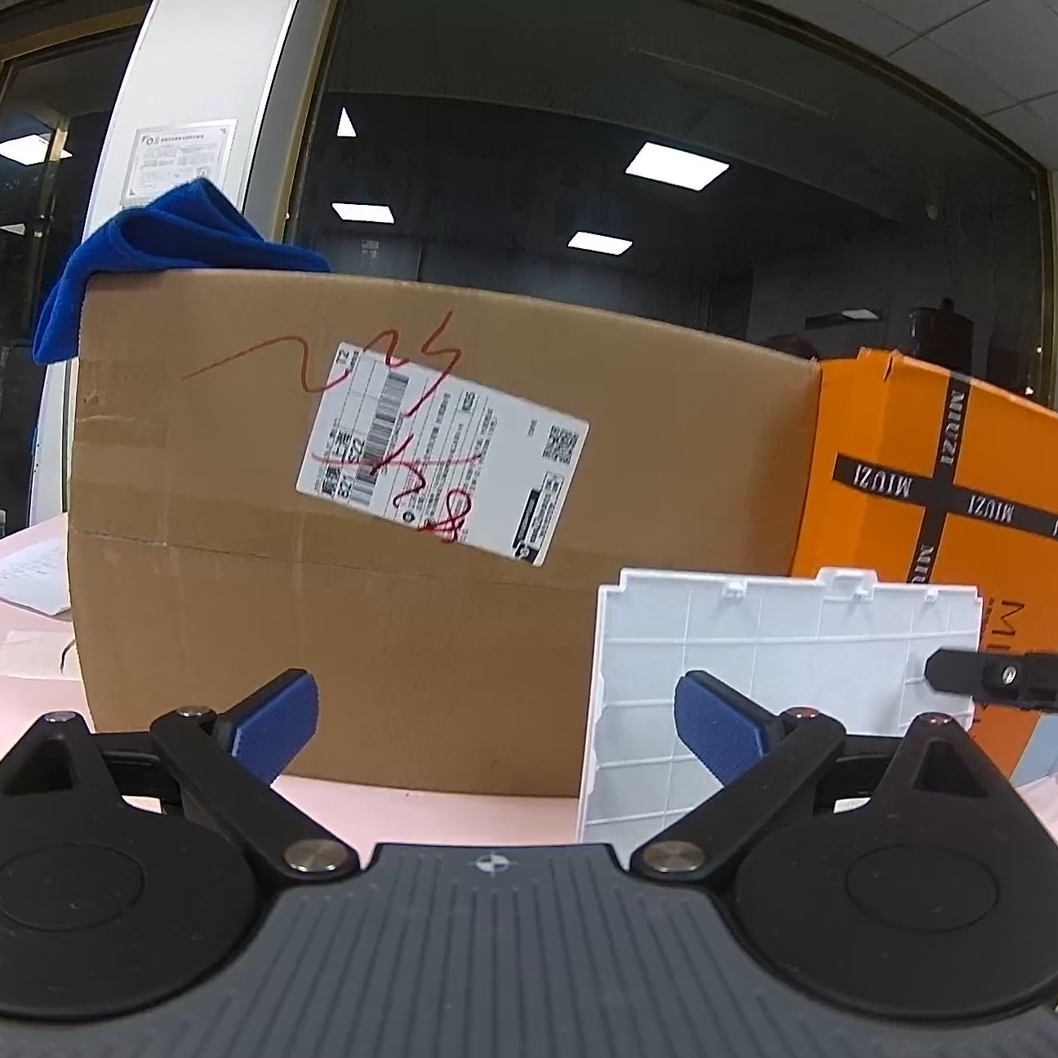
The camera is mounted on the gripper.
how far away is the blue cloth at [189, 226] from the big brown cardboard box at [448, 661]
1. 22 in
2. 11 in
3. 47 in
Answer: 2.
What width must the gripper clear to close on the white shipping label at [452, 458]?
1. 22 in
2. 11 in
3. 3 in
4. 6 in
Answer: 3.
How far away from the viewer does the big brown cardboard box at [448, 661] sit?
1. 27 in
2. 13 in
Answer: 2.
